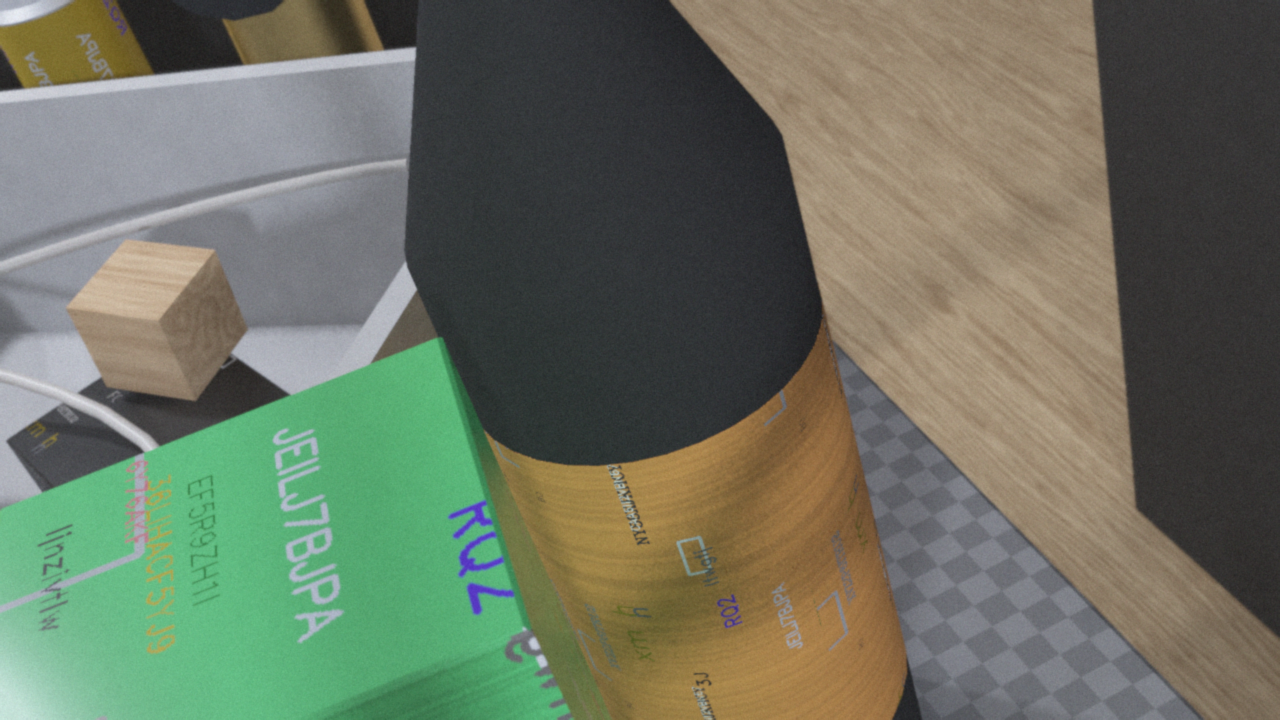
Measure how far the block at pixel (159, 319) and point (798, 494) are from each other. approx. 23.3 centimeters
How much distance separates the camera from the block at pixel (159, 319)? approx. 44.5 centimeters
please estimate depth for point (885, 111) approx. 180.9 centimeters
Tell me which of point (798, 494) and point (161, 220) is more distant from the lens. point (161, 220)
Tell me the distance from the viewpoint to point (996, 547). approx. 43.6 centimeters
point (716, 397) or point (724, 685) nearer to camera point (716, 397)
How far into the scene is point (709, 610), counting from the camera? approx. 30.3 centimeters
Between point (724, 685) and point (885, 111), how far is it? approx. 156.3 centimeters
